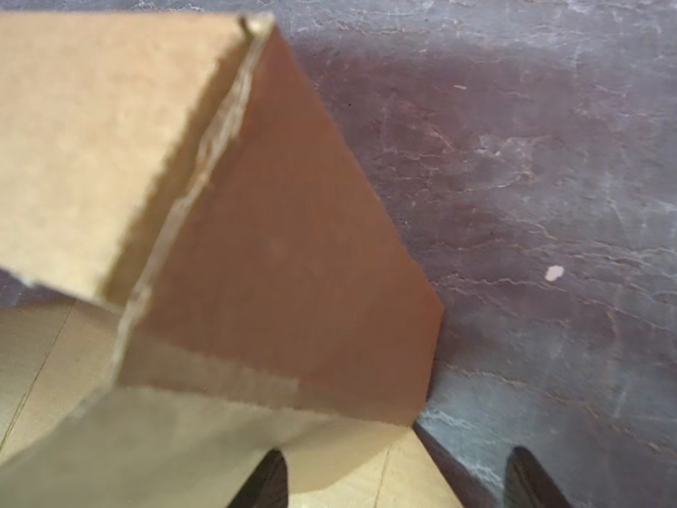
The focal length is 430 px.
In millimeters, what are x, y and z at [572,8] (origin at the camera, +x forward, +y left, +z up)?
(198, -116, 115)

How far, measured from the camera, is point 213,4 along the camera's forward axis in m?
0.300

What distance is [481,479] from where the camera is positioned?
0.155m

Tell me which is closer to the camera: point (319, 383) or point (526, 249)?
point (319, 383)

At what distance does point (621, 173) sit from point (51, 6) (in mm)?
437

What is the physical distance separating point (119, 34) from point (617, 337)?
169 millimetres

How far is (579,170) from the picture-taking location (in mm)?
174

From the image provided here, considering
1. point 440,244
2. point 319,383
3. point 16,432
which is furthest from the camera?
point 16,432

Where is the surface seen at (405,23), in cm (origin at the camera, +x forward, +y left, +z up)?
(23.4, -3.8, 12.1)

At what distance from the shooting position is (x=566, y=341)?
157 mm

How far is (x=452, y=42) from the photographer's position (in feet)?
0.716

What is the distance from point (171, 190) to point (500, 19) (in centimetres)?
21.7

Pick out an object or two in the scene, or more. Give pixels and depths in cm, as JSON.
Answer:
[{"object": "small pale crumb", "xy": [553, 274], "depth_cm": 16.6}]

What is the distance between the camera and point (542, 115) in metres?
0.187

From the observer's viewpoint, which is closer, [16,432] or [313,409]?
[313,409]

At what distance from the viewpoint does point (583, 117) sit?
18.0 centimetres

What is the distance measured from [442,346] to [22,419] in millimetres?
210

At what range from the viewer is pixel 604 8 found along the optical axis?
0.192m
